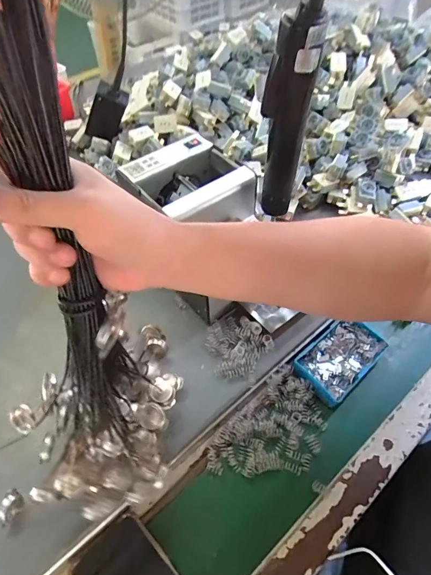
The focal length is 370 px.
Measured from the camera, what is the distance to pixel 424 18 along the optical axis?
113.0 centimetres

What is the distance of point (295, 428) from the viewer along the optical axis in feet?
1.38

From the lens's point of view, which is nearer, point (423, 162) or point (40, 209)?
point (40, 209)

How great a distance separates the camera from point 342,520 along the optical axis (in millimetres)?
377

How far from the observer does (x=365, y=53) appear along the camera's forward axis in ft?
2.36

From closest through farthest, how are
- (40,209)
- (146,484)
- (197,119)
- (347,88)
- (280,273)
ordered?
(40,209) < (280,273) < (146,484) < (197,119) < (347,88)

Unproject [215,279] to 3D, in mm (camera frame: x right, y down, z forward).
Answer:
(0, -6, 272)

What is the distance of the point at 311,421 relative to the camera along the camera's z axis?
0.43 m

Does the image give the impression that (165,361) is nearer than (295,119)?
No

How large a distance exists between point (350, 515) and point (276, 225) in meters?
0.32

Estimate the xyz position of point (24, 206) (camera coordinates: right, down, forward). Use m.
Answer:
(-0.105, -0.044, 0.202)

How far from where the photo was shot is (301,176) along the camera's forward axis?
604 mm

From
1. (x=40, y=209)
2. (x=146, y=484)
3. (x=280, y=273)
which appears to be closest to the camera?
(x=40, y=209)

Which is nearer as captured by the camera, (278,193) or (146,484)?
(146,484)

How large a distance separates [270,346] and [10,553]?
1.095ft

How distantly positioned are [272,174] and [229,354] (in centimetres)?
21.3

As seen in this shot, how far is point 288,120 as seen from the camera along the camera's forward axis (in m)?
0.34

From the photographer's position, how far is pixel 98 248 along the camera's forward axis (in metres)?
0.23

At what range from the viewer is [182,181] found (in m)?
0.46

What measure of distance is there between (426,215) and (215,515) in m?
0.52

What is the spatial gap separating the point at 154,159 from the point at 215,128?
20.6cm

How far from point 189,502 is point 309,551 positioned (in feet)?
0.43

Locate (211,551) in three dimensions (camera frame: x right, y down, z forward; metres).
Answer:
(-0.004, 0.271, 0.374)
